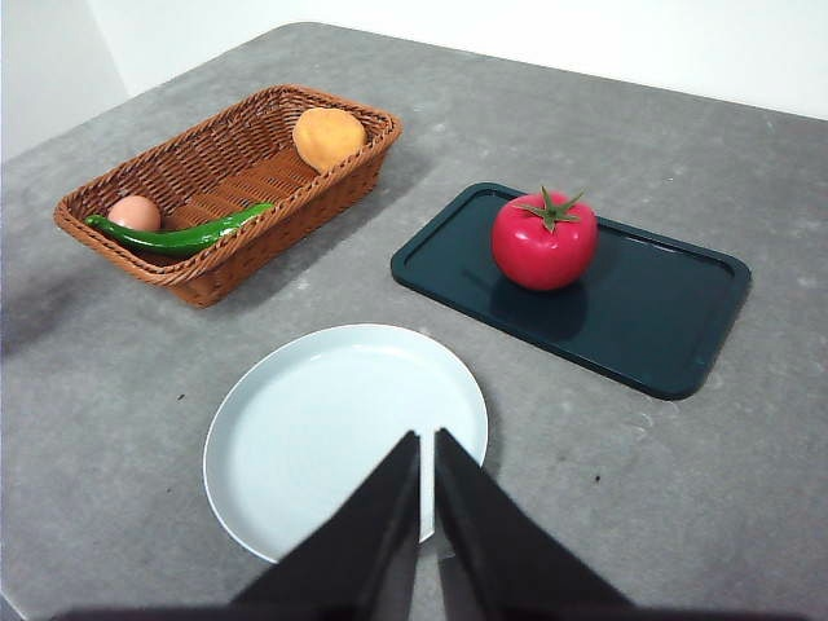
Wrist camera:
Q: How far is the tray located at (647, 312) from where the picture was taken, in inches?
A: 17.8 in
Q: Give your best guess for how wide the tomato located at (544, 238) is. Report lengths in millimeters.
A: 78 mm
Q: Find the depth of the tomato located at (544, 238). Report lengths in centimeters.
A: 43.4 cm
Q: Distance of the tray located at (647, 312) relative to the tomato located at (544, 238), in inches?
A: 4.0 in
